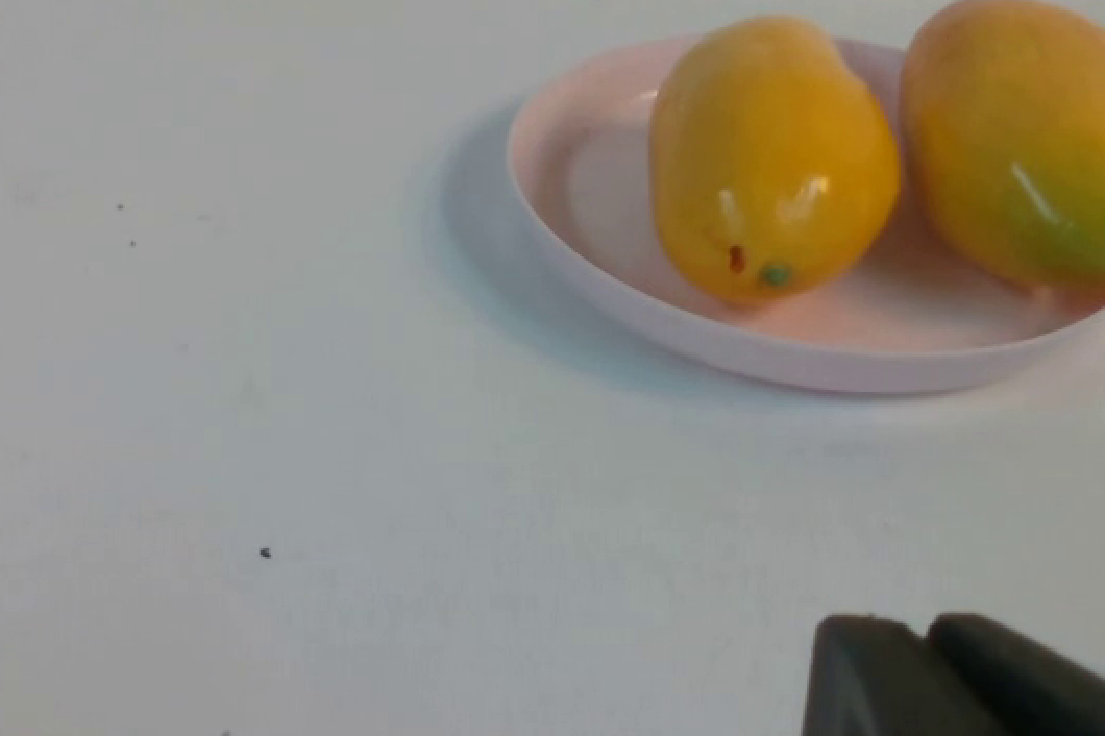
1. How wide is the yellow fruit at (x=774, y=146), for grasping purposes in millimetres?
63
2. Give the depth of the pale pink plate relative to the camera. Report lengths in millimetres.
348
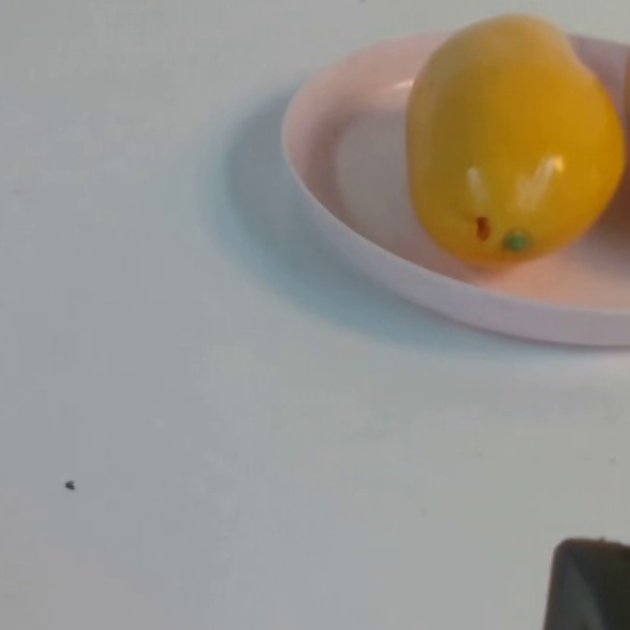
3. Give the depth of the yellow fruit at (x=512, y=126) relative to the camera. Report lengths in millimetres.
316
